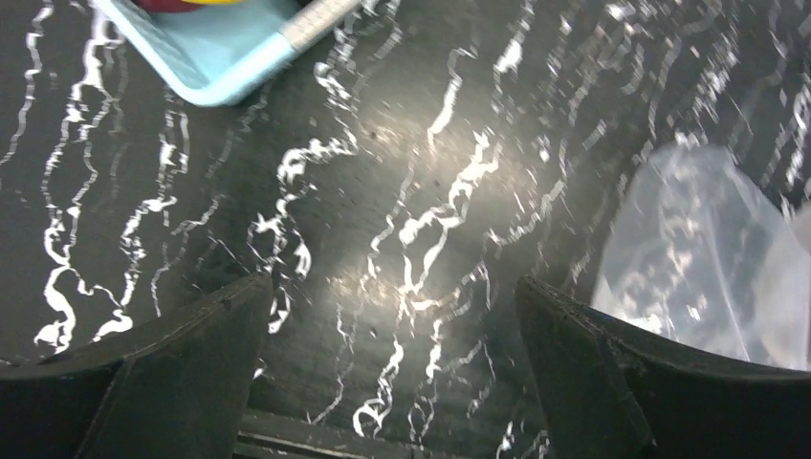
fingertips → the basket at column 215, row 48: 25 cm.
